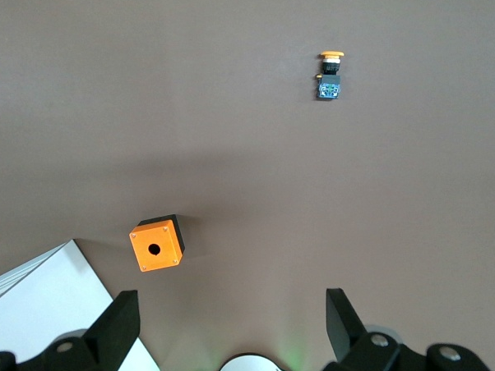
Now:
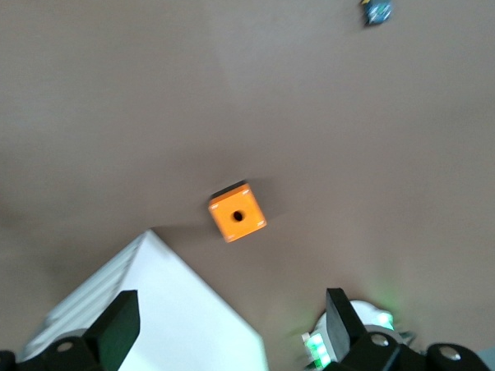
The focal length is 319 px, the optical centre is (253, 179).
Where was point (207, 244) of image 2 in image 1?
[126, 267]
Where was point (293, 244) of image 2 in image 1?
[210, 286]
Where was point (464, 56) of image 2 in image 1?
[406, 147]
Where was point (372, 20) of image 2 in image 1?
[321, 94]
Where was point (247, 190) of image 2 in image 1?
[168, 227]
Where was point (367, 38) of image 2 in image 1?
[314, 109]
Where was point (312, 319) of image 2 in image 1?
[216, 364]
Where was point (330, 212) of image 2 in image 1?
[252, 263]
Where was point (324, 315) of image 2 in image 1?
[228, 362]
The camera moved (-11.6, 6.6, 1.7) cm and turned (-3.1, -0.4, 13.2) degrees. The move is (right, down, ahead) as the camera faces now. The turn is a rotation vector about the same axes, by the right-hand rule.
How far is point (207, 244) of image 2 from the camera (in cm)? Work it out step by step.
Same point in image 1: (126, 267)
Lens distortion: small
Without the rotation = (126, 267) rotated by (3.1, 0.4, -13.2) degrees = (152, 274)
Parallax in x = 152 - 207 = -55 px
Pixels from centre = 152 - 253 = -101 px
Depth = (focal length * move right - pixels from centre * move ahead) / parallax = (319 * (-11.6) - (-101) * 1.7) / (-55) = (-3700.4 - (-171.7)) / (-55) = -3528.7 / (-55) = 64.2 cm
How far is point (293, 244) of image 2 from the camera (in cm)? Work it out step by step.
Same point in image 1: (210, 286)
Lens distortion: small
Without the rotation = (210, 286) rotated by (3.1, 0.4, -13.2) degrees = (236, 274)
Parallax in x = 236 - 293 = -57 px
Pixels from centre = 236 - 253 = -17 px
Depth = (focal length * move right - pixels from centre * move ahead) / parallax = (319 * (-11.6) - (-17) * 1.7) / (-57) = (-3700.4 - (-28.9)) / (-57) = -3671.5 / (-57) = 64.4 cm
